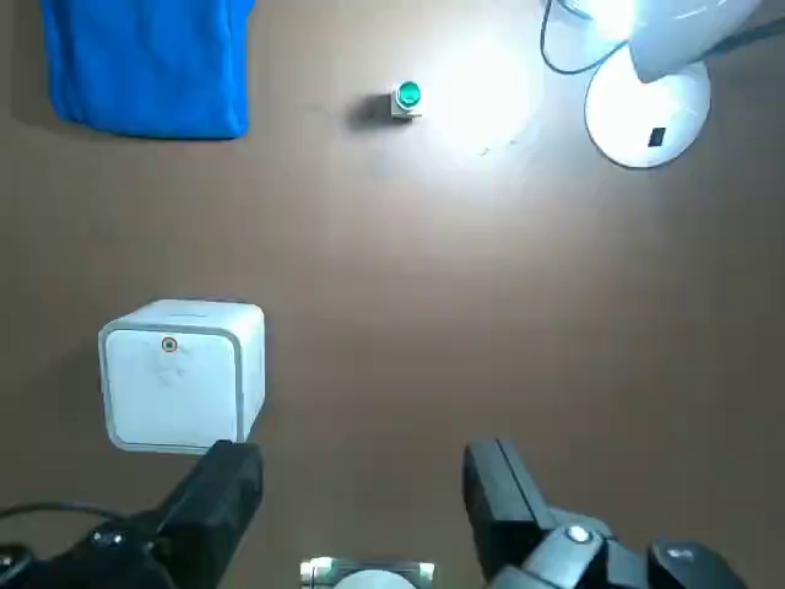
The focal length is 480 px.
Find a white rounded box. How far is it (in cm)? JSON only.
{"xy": [185, 376], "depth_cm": 50.1}
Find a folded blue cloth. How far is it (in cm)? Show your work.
Location: (149, 63)
Edges: (47, 69), (247, 69)
Apparent size = 247 - 47 = 200 px
Real size ~ 21.1 cm
Distance = focal length * real size / apparent size = 480 * 21.1 / 200 = 50.6 cm
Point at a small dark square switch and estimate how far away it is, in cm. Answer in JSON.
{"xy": [655, 136], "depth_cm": 52.7}
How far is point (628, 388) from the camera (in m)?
0.64
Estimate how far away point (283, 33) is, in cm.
52.1
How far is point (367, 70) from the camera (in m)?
0.53
